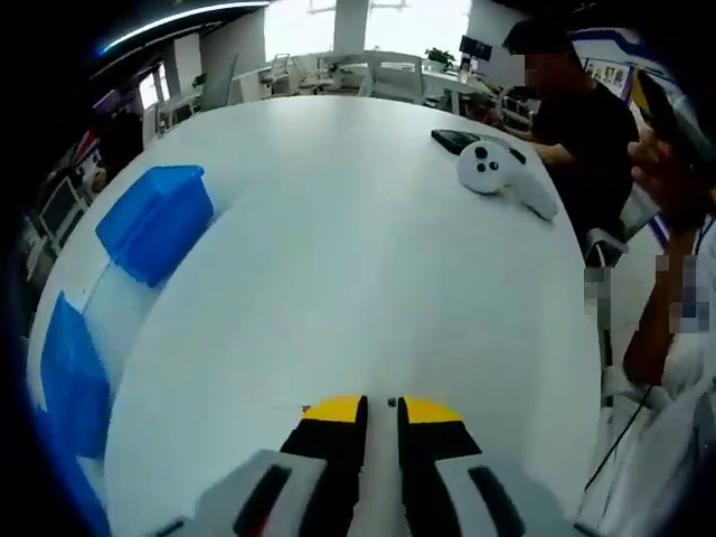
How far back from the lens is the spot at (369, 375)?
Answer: around 13.3 cm
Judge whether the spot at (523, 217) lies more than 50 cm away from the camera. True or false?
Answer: false
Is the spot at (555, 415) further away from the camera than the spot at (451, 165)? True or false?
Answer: false
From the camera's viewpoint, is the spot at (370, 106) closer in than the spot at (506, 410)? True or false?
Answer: false
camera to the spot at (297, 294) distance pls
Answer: around 15.7 cm
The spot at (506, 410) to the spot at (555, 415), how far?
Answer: around 5.0 cm
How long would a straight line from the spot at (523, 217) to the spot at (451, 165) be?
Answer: around 11.6 cm
